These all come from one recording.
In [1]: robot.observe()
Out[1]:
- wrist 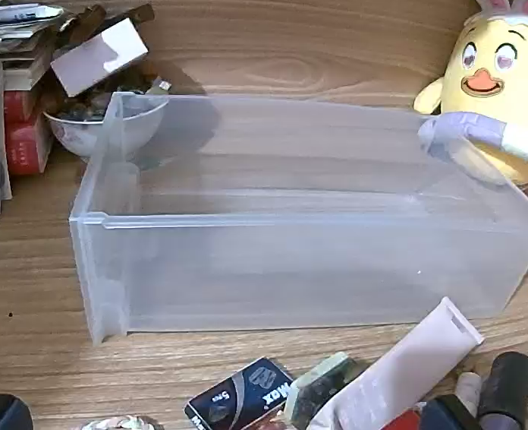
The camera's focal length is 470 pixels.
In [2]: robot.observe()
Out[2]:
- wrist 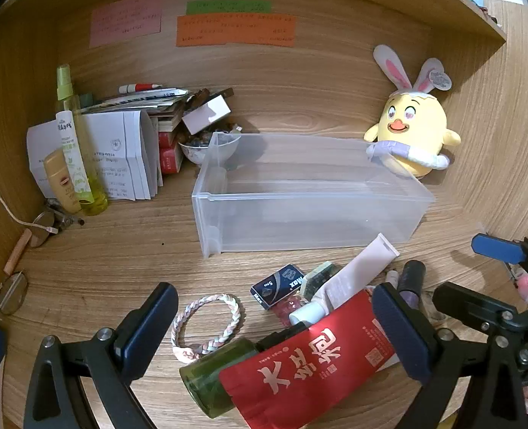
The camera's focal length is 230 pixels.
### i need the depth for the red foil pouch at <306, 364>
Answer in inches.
4.7 in.

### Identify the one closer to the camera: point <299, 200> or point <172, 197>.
Point <299, 200>.

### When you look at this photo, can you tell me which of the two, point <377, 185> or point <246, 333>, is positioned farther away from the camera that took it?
Point <377, 185>.

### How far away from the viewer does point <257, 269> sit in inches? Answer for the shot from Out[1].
8.6 in.

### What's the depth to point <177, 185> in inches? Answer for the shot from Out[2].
13.7 in.

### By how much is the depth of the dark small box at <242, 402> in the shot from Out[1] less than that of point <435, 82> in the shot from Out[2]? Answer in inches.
4.7 in.

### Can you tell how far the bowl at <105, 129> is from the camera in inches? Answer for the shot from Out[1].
10.2 in.

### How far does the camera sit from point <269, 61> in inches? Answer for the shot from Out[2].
14.1 in.

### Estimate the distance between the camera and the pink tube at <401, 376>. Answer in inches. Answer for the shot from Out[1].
8.1 in.

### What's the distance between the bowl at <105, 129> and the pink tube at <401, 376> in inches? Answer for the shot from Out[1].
8.2 in.

